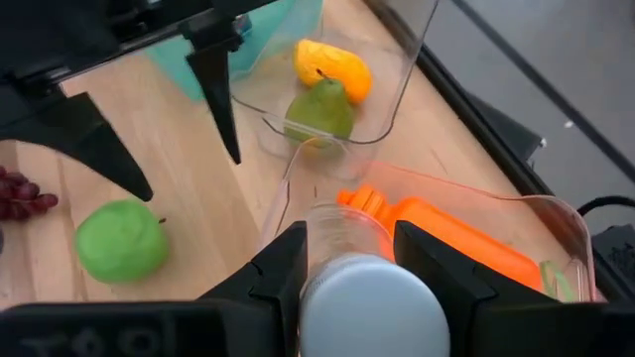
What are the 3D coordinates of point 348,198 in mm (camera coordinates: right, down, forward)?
(30, 20, 315)

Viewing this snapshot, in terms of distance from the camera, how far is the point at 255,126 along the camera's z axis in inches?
15.13

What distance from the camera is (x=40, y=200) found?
336mm

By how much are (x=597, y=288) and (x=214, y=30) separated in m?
0.432

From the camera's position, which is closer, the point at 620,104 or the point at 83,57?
the point at 83,57

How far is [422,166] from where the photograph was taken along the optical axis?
376 millimetres

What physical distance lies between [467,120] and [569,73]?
160.4 centimetres

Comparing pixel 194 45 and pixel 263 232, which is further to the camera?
pixel 263 232

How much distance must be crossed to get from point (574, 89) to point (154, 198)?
1877mm

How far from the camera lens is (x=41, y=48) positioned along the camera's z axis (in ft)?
0.477

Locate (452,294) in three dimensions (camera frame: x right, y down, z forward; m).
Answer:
(0.028, 0.024, 0.066)

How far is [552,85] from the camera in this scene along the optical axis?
1.526 metres

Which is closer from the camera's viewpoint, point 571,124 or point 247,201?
point 247,201

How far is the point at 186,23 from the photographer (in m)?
0.154

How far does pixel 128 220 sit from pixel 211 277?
9.6cm

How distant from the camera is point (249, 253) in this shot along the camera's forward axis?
1.095 ft

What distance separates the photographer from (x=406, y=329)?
0.062m

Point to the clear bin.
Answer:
[496,212]
